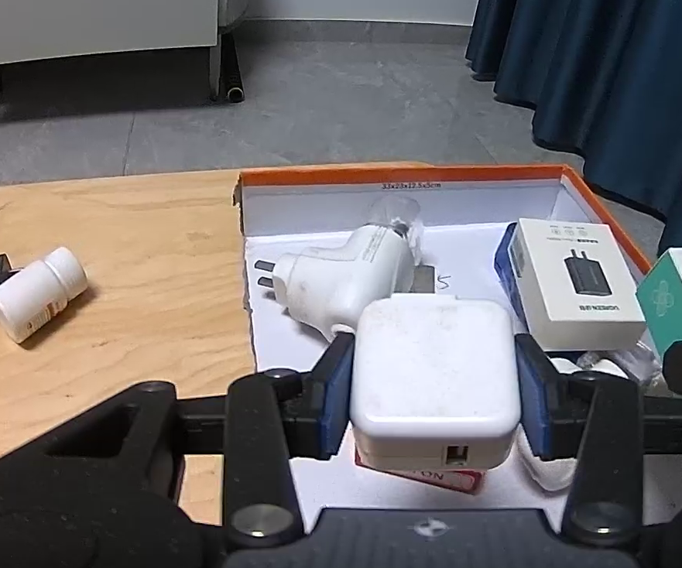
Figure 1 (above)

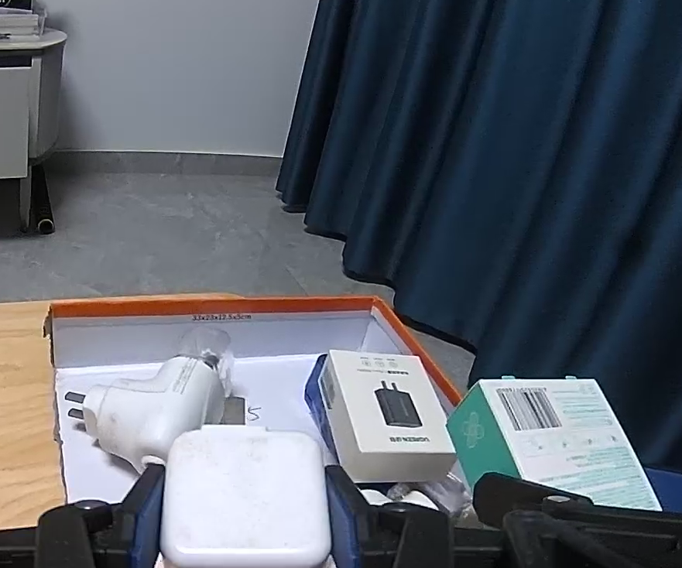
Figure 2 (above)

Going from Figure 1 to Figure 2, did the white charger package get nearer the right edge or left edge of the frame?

left edge

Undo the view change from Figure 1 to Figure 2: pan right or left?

left

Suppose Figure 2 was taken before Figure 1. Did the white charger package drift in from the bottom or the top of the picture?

the bottom

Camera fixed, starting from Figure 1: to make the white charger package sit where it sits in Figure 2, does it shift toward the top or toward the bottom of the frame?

toward the bottom

